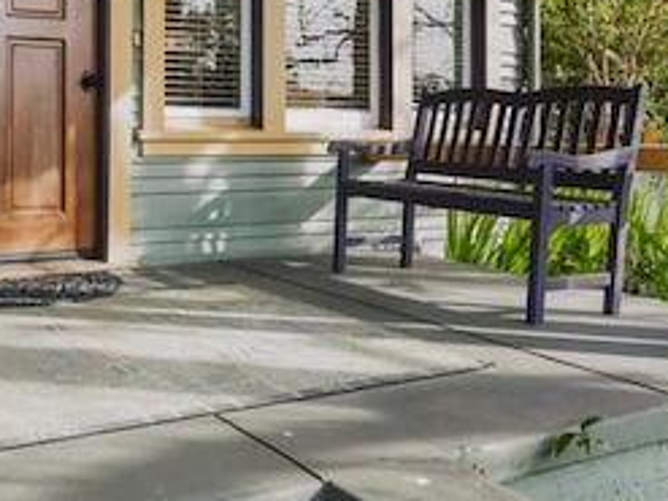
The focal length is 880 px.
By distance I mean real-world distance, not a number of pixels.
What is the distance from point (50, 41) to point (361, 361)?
7.02ft

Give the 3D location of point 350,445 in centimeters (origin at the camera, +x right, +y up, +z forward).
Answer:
(2, -39, 192)

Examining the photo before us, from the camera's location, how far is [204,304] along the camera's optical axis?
3.27m

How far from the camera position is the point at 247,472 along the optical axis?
171cm

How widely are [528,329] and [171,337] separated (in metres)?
1.17

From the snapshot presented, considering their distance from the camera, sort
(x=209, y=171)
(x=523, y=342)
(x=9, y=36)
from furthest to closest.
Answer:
(x=209, y=171), (x=9, y=36), (x=523, y=342)

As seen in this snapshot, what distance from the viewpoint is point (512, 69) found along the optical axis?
5.40 meters

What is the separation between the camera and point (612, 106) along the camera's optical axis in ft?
11.4

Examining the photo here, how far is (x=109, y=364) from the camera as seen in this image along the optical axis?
7.90 feet

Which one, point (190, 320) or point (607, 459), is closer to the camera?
point (607, 459)

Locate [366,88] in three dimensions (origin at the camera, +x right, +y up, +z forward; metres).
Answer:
(0.16, 0.89, 4.89)

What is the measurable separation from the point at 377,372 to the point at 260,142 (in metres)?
2.12

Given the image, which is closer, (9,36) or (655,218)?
(9,36)

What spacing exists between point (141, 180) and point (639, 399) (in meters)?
2.40

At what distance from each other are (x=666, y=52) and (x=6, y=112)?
5855mm

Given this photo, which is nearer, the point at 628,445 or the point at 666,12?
the point at 628,445

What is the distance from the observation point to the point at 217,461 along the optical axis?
1.75 m

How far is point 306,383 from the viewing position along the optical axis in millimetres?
2342

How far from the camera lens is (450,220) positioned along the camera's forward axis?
492cm

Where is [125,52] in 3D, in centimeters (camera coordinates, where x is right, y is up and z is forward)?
(-95, 91, 390)

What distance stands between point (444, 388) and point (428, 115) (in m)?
2.13

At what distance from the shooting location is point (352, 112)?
15.9 ft

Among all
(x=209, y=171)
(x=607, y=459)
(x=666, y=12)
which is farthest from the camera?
(x=666, y=12)
